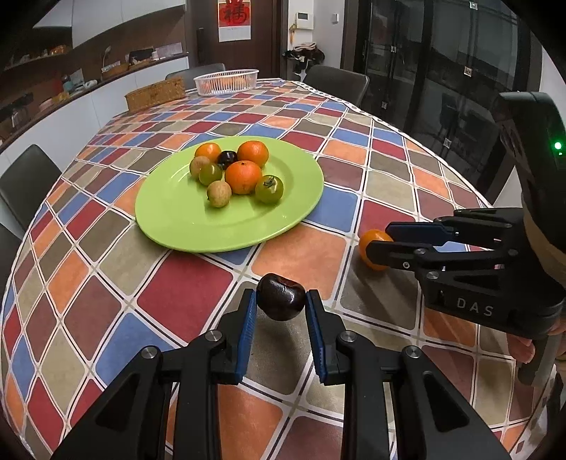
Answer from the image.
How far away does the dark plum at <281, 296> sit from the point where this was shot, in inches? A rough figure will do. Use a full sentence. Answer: The range from the camera to the dark plum at <281, 296> is 5 inches.
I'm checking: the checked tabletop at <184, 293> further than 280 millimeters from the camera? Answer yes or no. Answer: no
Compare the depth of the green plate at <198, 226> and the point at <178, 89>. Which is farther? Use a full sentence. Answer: Between the green plate at <198, 226> and the point at <178, 89>, the one lying at greater depth is the point at <178, 89>.
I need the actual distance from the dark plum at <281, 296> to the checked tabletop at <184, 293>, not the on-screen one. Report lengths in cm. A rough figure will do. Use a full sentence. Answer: Measured in 3D, the distance from the dark plum at <281, 296> to the checked tabletop at <184, 293> is 9 centimeters.
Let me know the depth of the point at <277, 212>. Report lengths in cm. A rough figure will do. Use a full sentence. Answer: The camera sees the point at <277, 212> at a depth of 20 centimeters.
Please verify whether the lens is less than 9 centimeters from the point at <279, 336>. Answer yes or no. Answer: no
